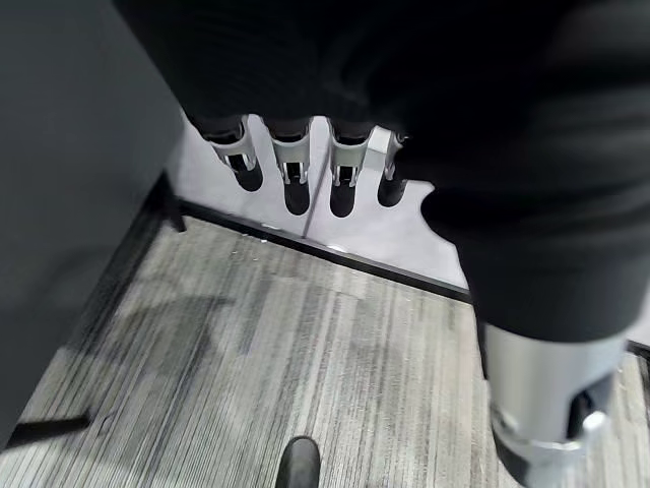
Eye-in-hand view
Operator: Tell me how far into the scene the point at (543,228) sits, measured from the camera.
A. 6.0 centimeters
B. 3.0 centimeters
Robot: A
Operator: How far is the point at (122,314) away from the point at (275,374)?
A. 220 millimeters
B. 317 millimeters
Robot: B
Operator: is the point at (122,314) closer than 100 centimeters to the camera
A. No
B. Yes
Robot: B
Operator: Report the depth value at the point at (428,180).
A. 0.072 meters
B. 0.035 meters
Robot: A
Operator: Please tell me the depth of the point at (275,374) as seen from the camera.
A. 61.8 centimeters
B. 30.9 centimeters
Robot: A
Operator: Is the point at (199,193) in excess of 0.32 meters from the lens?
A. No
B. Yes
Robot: B
